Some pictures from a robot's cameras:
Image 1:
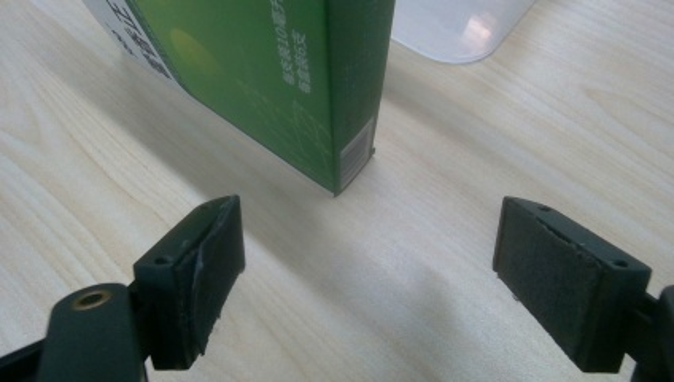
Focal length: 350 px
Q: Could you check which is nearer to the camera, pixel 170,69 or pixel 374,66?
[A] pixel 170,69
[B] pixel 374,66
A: [B] pixel 374,66
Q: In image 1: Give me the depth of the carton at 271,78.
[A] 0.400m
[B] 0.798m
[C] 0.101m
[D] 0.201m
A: [C] 0.101m
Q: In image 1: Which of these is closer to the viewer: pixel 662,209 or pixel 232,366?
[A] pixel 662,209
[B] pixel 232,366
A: [B] pixel 232,366
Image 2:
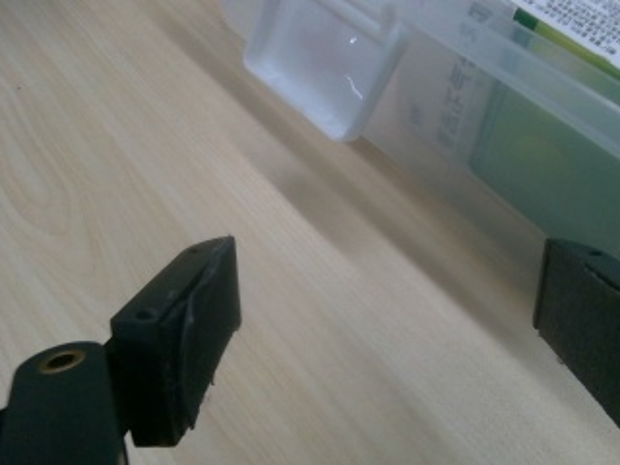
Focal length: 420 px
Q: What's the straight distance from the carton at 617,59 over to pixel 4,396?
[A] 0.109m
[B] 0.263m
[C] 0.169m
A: [B] 0.263m
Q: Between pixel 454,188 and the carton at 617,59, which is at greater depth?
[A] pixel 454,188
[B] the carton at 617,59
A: [A] pixel 454,188
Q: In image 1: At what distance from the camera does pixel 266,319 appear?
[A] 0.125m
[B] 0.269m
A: [A] 0.125m
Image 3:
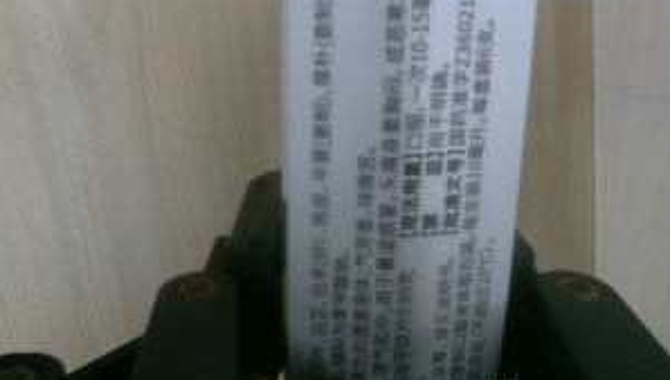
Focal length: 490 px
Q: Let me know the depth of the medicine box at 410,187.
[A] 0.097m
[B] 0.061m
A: [B] 0.061m
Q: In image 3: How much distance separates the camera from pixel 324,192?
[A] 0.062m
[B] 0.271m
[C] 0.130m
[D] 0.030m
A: [A] 0.062m
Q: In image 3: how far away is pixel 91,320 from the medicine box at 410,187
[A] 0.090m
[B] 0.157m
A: [B] 0.157m
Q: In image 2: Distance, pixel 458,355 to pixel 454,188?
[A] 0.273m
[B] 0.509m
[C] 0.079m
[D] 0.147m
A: [C] 0.079m
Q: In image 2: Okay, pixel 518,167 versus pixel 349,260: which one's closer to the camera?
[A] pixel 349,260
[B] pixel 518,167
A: [B] pixel 518,167
